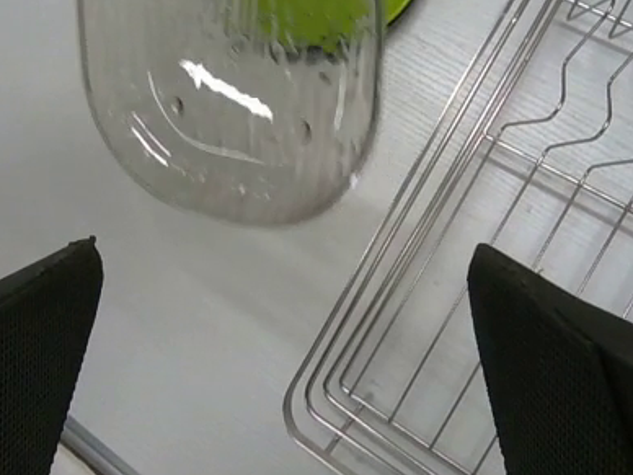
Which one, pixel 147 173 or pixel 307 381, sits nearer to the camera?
pixel 147 173

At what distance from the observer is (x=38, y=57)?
1.766 ft

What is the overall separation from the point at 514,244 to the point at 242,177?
238 mm

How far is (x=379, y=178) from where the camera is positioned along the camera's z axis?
1.515ft

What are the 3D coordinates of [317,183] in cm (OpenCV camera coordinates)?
(0.0, -2.1, 25.1)

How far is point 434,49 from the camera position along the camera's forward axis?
45.8 centimetres

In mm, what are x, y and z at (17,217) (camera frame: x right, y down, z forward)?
(-251, -17, 531)

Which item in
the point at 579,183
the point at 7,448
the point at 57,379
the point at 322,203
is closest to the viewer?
the point at 7,448

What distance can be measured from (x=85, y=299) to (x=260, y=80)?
141mm

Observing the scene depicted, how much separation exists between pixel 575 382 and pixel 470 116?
1.248ft

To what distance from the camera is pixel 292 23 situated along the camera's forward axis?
240mm

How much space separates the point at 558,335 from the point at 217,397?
41.1cm

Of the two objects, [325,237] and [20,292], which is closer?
[20,292]

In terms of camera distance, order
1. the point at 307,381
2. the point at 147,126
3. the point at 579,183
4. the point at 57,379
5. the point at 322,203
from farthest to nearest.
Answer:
the point at 307,381
the point at 579,183
the point at 147,126
the point at 322,203
the point at 57,379

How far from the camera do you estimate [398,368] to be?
45.0 cm

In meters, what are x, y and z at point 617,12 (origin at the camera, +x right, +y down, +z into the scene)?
(0.208, -0.156, 0.430)

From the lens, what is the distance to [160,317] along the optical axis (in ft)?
1.622

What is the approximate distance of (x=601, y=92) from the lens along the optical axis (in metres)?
0.429

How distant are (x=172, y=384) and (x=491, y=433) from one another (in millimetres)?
232

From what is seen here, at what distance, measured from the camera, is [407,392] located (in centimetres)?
44.7

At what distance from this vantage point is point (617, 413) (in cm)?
8.0

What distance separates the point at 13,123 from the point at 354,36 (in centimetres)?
41.6

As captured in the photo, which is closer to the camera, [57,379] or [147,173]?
[57,379]
